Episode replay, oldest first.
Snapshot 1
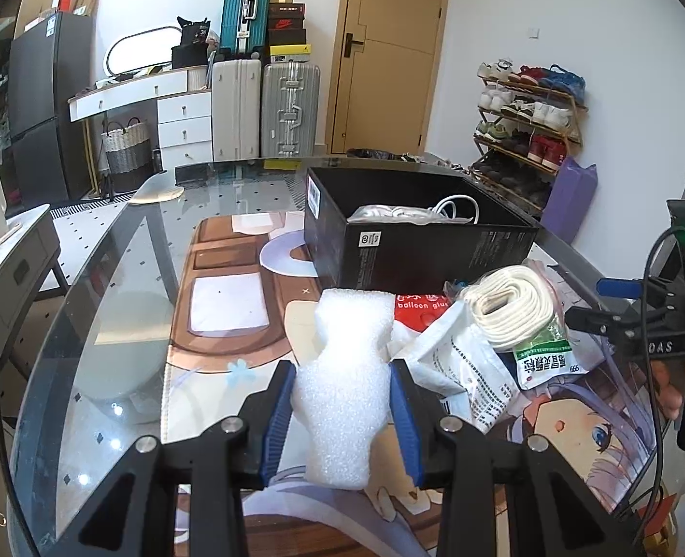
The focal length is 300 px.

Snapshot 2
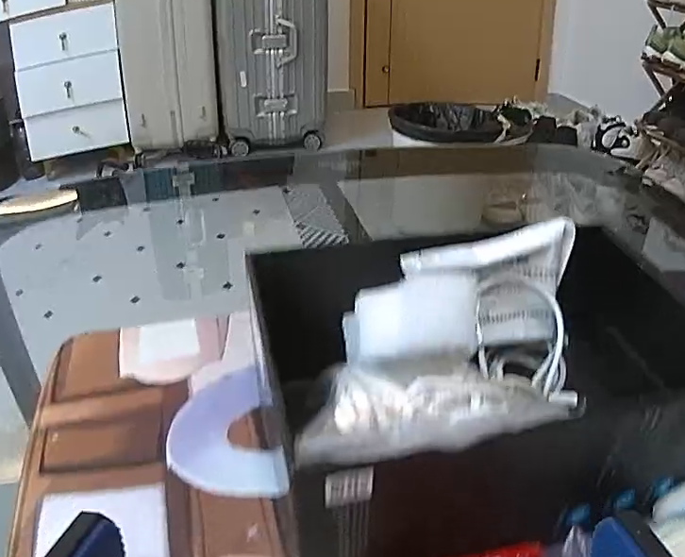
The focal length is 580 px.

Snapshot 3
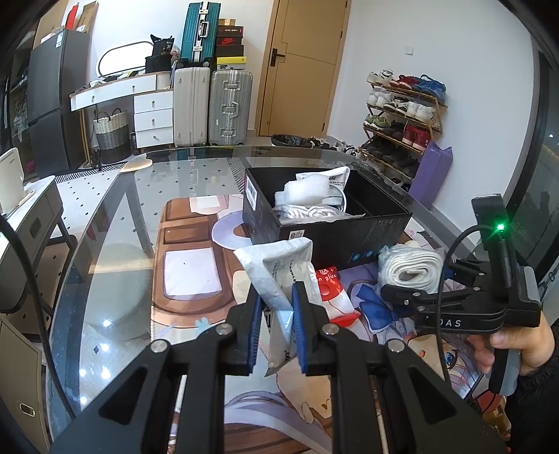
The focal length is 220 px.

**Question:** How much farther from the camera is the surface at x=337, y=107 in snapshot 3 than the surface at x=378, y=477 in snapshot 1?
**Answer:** 206.8 cm

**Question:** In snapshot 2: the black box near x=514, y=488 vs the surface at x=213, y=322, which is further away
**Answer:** the surface at x=213, y=322

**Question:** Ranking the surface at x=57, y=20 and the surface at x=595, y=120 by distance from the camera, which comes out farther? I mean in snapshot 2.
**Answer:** the surface at x=595, y=120

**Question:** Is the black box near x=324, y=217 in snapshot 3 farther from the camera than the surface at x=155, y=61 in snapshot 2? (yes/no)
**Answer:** no

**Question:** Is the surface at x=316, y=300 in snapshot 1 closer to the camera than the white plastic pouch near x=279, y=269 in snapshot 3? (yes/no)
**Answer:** no

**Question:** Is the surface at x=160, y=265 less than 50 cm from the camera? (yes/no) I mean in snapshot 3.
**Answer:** yes

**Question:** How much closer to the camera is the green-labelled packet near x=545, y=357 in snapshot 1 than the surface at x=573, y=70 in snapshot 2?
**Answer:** 210.3 cm

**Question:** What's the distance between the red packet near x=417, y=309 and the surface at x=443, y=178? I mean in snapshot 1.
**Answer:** approximately 17.1 cm

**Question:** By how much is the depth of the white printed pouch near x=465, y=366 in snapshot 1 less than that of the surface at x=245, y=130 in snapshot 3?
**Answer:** 157.0 cm

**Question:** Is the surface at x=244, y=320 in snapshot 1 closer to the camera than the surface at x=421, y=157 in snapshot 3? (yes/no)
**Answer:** yes

